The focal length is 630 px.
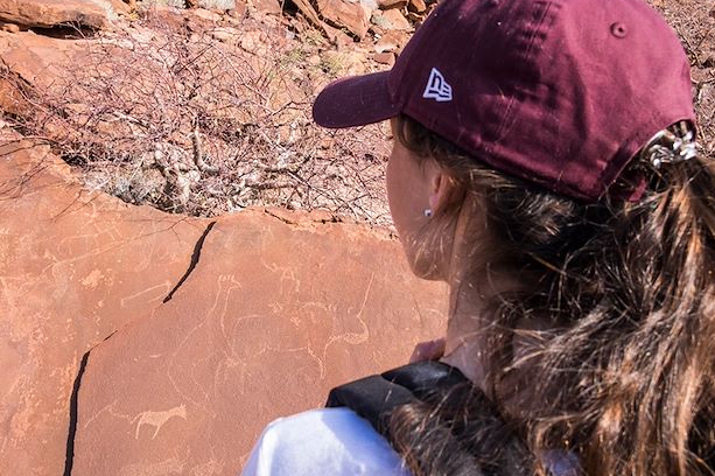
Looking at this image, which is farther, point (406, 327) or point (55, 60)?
point (55, 60)

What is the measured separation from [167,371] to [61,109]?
2.35m

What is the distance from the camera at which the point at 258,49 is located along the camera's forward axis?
282 inches

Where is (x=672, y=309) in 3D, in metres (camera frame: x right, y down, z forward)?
(0.32, 0.07, 0.66)

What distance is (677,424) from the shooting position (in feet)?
2.10

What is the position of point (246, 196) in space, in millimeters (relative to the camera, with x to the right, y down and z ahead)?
(-667, -247, 3765)

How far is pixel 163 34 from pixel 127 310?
4160 millimetres

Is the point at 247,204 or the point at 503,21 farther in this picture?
the point at 247,204

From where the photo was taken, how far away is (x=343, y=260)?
243cm

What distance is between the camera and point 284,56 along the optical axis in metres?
7.28

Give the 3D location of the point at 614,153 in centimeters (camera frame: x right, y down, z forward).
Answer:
(29, -9, 72)

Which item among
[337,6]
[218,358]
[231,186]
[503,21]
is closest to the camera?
[503,21]

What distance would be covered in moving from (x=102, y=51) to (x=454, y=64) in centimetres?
451

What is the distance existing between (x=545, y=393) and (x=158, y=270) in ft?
6.55

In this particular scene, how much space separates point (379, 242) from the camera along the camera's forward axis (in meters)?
2.53

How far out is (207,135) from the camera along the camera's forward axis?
14.2 feet

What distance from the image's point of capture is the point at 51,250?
2.42 m

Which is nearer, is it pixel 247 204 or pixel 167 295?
pixel 167 295

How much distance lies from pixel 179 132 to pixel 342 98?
3.13 metres

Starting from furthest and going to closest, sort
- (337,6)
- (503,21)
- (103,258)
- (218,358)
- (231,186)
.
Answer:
(337,6) > (231,186) > (103,258) > (218,358) > (503,21)

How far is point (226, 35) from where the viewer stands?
7130mm

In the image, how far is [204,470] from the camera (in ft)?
5.92

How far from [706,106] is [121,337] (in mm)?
5916
